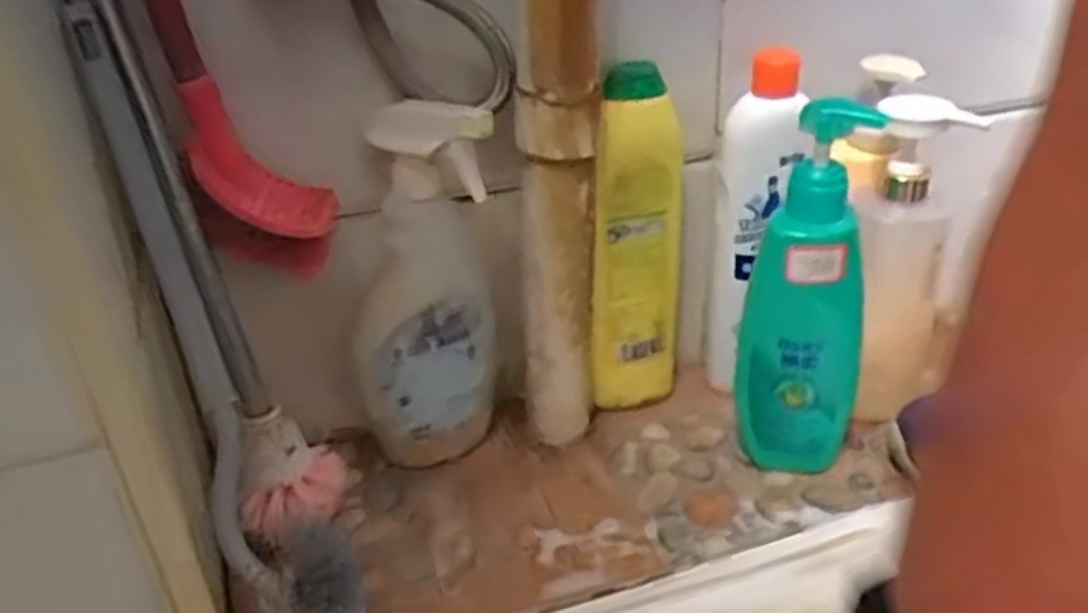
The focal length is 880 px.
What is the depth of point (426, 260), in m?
0.543
